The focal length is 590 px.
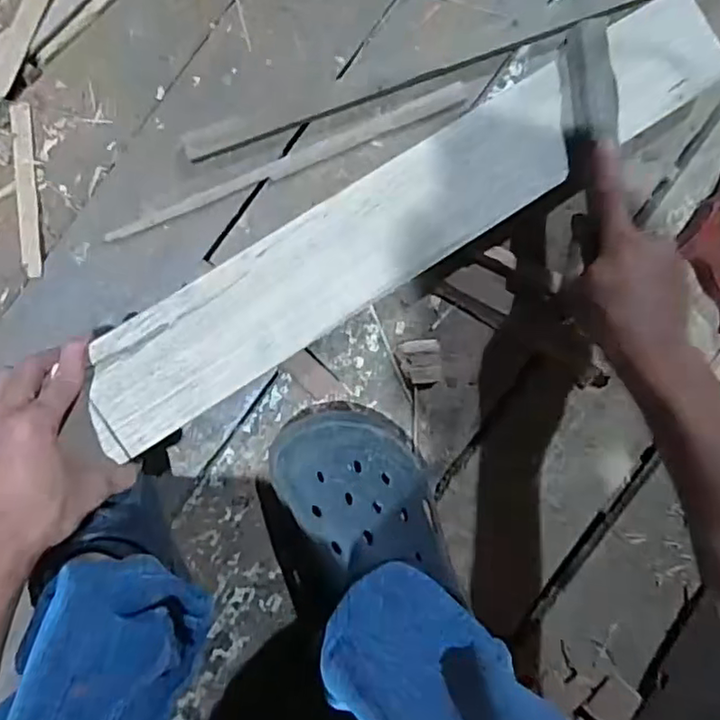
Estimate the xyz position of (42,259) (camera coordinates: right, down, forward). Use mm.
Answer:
(-264, -83, 467)

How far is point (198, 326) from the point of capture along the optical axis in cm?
41.8

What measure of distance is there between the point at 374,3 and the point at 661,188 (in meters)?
0.303

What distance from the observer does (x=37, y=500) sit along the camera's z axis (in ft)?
1.151

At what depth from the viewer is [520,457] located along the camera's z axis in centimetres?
55.2

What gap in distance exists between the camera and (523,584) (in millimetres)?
563

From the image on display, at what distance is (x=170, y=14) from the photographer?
453 millimetres

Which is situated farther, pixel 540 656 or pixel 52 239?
pixel 540 656

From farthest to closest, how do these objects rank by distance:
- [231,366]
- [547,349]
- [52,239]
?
[547,349]
[52,239]
[231,366]

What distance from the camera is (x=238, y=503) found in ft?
1.706

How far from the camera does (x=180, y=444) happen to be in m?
0.502

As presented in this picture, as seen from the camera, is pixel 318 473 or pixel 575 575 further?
pixel 575 575

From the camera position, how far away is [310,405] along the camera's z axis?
51.6 cm

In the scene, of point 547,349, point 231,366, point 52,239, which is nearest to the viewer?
point 231,366

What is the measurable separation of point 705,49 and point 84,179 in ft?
1.692

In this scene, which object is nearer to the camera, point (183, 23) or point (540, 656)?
point (183, 23)

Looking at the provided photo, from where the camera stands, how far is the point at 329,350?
1.681 ft

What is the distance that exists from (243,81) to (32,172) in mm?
188

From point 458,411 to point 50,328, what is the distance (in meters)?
0.357

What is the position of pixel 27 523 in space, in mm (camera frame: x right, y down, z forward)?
(-196, 95, 344)

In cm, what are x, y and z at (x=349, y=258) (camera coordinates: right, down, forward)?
(-0.9, -7.6, 43.5)

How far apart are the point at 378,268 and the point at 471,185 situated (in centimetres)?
9.9
